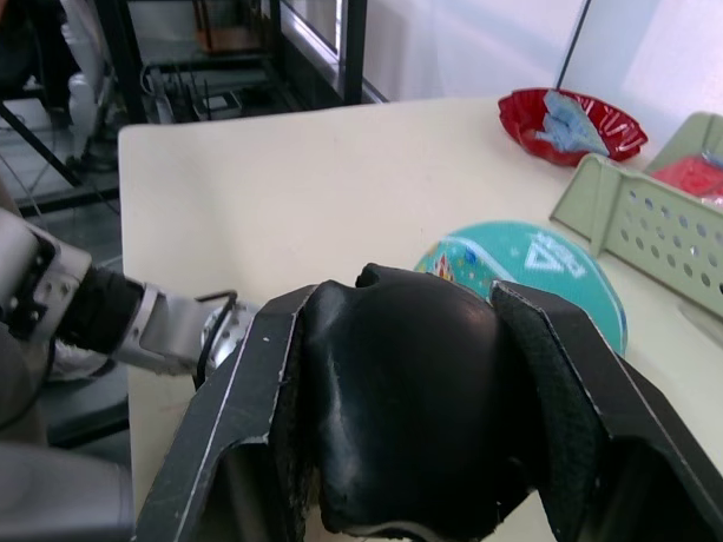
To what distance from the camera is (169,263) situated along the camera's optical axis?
51.3 cm

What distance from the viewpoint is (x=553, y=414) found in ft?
0.22

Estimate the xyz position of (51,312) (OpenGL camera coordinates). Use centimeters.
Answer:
(-19.9, -2.7, -29.3)

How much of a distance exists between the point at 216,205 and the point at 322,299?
0.55m

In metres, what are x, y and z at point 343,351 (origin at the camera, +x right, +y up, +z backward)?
(-0.003, -0.012, -0.071)

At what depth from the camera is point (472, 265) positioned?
0.31 m

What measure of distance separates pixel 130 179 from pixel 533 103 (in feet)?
2.12

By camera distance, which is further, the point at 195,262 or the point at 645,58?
the point at 645,58

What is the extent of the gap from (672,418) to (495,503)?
2.7 centimetres

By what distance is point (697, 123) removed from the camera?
1.941 feet

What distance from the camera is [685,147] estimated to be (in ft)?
2.00

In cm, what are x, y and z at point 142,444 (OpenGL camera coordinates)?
(-17.5, -13.9, -36.6)

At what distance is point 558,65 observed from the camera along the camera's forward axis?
3.129 ft

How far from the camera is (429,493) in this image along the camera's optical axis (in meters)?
0.07

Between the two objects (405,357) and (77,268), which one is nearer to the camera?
(405,357)

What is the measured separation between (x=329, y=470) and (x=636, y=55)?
953mm

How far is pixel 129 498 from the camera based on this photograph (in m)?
0.49

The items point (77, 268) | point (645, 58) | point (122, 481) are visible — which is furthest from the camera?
point (645, 58)

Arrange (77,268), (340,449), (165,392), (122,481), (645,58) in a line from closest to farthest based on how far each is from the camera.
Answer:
(340,449), (77,268), (165,392), (122,481), (645,58)

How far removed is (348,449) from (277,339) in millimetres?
20

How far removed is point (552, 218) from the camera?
22.68 inches

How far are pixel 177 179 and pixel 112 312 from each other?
1.176 ft

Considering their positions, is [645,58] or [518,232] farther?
[645,58]
